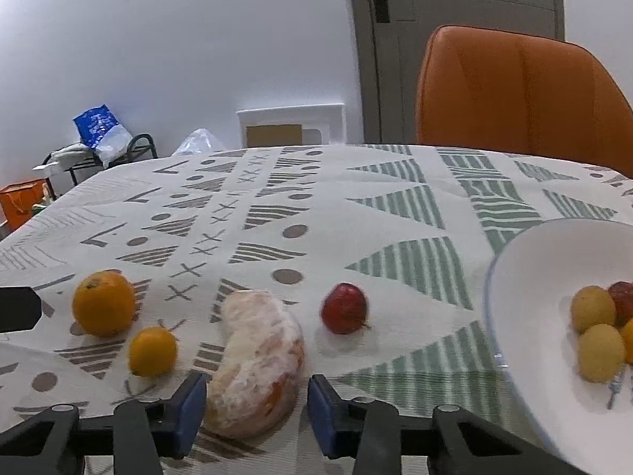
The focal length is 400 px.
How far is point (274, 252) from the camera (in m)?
0.261
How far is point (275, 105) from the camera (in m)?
1.550
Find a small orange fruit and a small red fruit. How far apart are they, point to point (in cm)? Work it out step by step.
Small orange fruit: pixel (153, 350), depth ≈ 18.5 cm
Small red fruit: pixel (344, 308), depth ≈ 18.8 cm
Offset in the image plane ≈ 9.5 cm
Depth offset = 18.8 − 18.5 = 0.3 cm
Straight-line distance = √(offset in the image plane² + depth offset²) = √(9.5² + 0.3²) = 9.5 cm
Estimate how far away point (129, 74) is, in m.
1.604
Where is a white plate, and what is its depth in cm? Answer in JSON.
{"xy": [528, 283], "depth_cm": 16.3}
